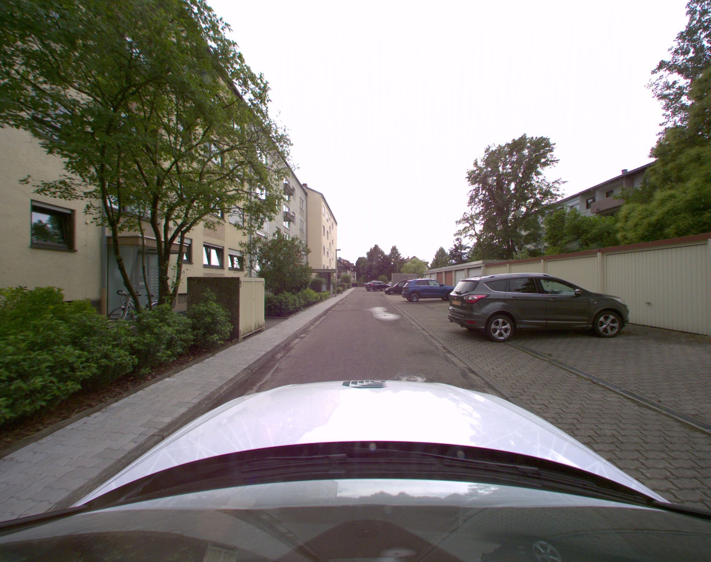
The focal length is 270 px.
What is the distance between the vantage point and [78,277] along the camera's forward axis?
736 centimetres

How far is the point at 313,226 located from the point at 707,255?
3358cm

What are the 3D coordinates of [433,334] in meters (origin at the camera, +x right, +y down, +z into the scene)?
(2.07, 1.53, 7.53)

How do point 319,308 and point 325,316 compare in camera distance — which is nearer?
point 325,316

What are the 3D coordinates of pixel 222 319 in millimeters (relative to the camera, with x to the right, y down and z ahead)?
(-2933, 832, 5668)

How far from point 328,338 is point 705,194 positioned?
12.1 m

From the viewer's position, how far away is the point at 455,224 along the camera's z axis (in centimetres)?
4396

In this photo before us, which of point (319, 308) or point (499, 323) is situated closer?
point (499, 323)

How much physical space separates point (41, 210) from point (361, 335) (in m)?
8.75

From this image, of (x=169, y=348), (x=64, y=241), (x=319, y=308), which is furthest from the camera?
(x=319, y=308)

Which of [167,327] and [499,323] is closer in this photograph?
[167,327]

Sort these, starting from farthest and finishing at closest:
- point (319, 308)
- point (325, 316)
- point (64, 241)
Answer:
1. point (319, 308)
2. point (325, 316)
3. point (64, 241)

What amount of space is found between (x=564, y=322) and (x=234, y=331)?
8160 mm

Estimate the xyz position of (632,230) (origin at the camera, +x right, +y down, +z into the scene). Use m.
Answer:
(10.72, -1.88, 10.49)

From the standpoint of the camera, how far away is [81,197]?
5215 mm

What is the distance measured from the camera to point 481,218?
37.1 m

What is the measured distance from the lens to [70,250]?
7.23 meters

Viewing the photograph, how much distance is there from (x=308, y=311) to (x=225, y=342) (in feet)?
22.3

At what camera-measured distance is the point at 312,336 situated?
25.0 feet

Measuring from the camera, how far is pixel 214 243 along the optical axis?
14.0 m

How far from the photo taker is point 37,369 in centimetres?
254

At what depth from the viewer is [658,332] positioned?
683cm

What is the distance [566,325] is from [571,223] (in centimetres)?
1384
